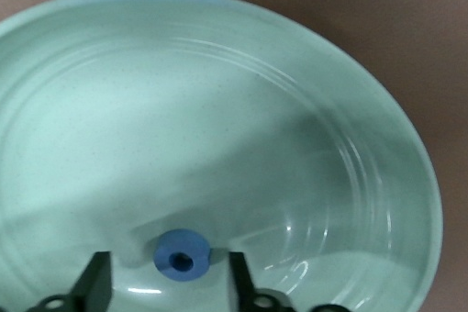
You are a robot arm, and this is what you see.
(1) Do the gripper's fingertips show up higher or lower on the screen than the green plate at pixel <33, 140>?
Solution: The gripper's fingertips are lower in the picture.
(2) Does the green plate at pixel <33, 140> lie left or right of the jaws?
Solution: Hmm, left.
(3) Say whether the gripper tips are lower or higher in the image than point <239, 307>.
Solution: The gripper tips are higher in the image.
